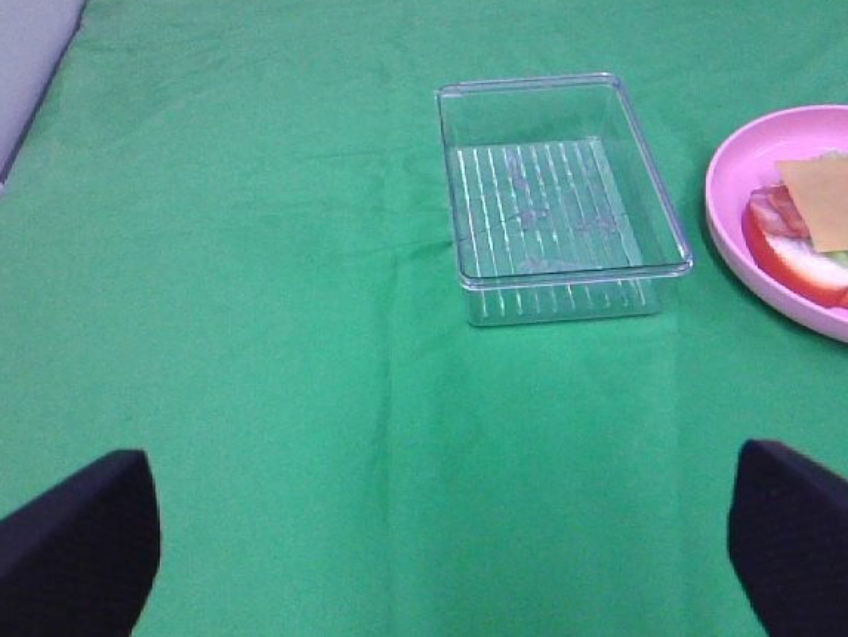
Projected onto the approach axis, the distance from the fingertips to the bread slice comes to 321 millimeters.
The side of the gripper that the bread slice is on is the right.
